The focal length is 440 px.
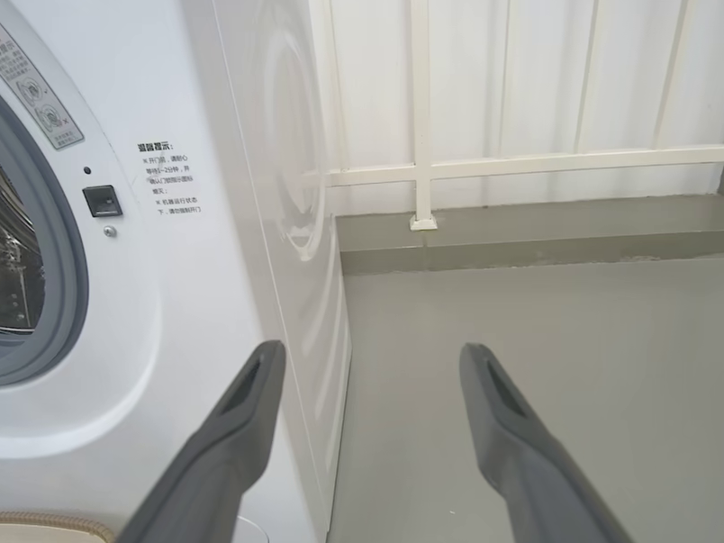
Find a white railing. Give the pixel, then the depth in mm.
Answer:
[593,159], 1069 mm

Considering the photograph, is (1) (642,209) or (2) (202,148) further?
(1) (642,209)

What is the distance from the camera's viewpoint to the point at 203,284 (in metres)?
0.311

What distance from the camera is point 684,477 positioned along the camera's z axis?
21.99 inches

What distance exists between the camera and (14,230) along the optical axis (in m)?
0.597

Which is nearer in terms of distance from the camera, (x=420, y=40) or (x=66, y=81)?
(x=66, y=81)

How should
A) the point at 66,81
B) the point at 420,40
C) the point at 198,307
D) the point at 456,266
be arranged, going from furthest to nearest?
1. the point at 456,266
2. the point at 420,40
3. the point at 198,307
4. the point at 66,81

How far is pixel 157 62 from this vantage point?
0.241 metres

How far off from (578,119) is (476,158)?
244 mm

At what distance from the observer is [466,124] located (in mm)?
1100

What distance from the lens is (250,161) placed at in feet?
1.054

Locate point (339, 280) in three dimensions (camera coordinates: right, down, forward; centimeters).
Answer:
(-3.7, 1.5, 72.2)

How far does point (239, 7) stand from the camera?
307 mm

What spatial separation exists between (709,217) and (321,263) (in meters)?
1.043

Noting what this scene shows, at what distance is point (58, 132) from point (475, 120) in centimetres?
97.8

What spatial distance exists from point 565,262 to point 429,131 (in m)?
0.451

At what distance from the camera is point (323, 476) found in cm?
51.2

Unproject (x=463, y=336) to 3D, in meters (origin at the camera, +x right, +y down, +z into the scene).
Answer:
(0.194, 0.125, 0.865)
